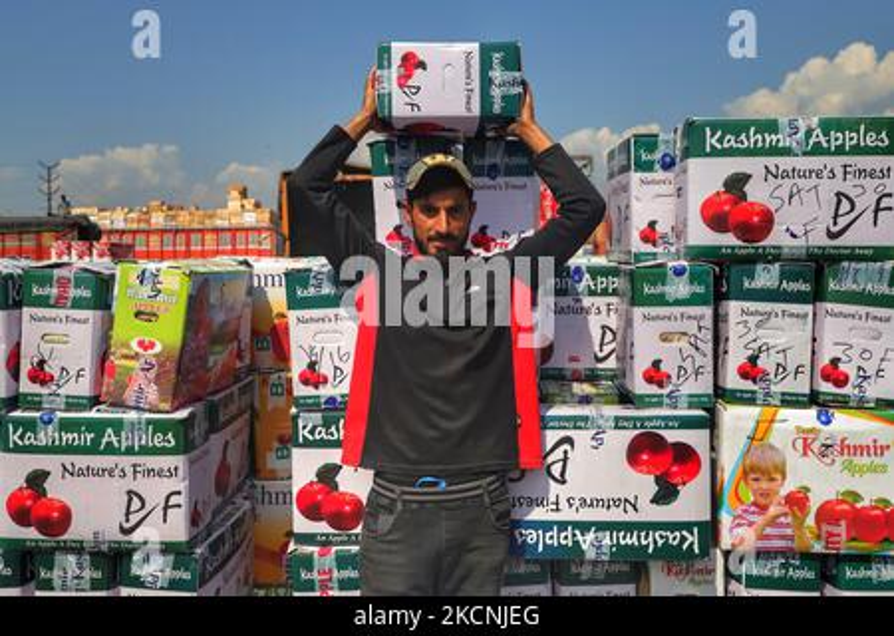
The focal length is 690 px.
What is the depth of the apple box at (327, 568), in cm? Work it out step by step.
Edge pixels: (287, 570), (358, 570)
Real size ≈ 34.4 cm
Size in pixels = 358 − 287 = 71 px
Distance from the camera = focal length × real size ÷ size in pixels = 690 × 34.4 ÷ 71 = 334.3 cm
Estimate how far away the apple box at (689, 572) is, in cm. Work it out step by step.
Edge pixels: (645, 573), (724, 573)
Real size ≈ 38.3 cm
Size in pixels = 724 − 645 = 79 px
Distance from the camera = focal length × real size ÷ size in pixels = 690 × 38.3 ÷ 79 = 334.5 cm
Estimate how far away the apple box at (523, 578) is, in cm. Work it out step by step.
Edge pixels: (503, 580), (551, 580)
Real size ≈ 23.2 cm
Size in pixels = 551 − 503 = 48 px
Distance from the camera = focal length × real size ÷ size in pixels = 690 × 23.2 ÷ 48 = 333.5 cm
